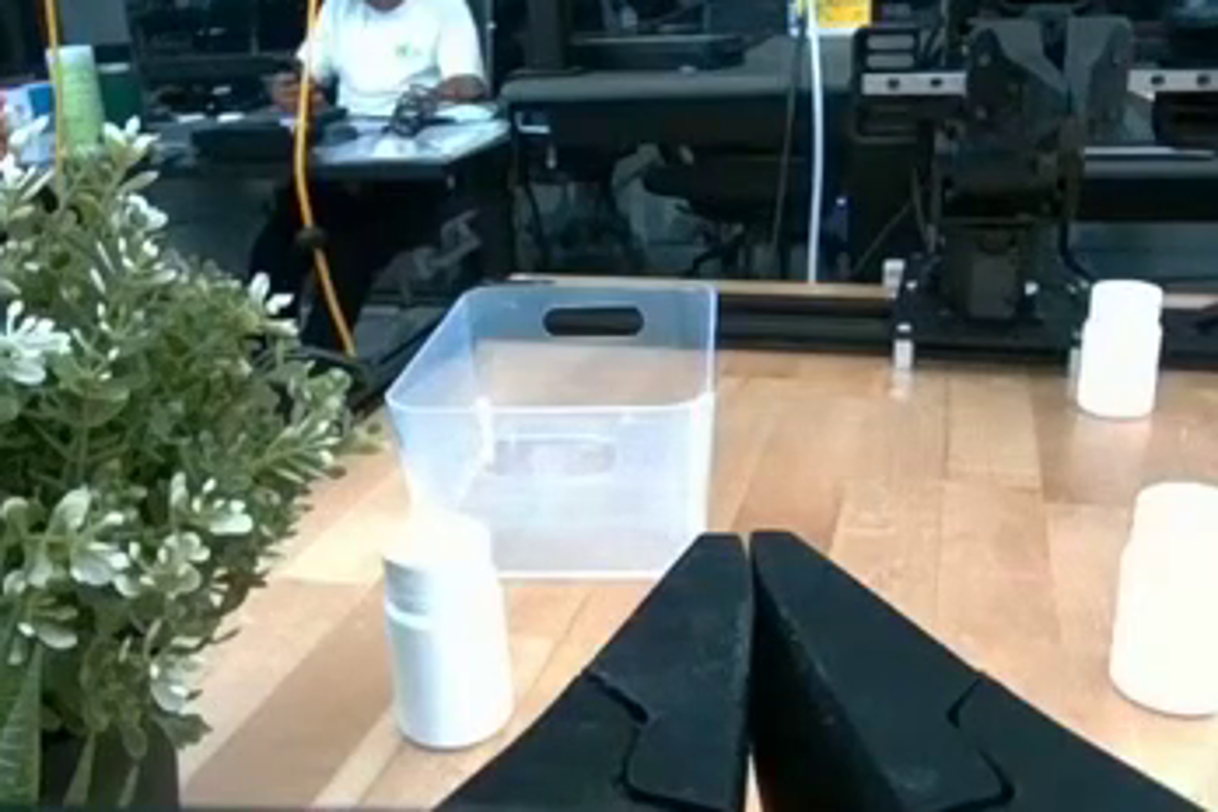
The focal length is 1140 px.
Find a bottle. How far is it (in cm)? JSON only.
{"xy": [1118, 362], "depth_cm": 62.1}
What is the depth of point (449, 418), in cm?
46.2
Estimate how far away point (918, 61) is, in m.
0.557
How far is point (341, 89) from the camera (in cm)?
237.4
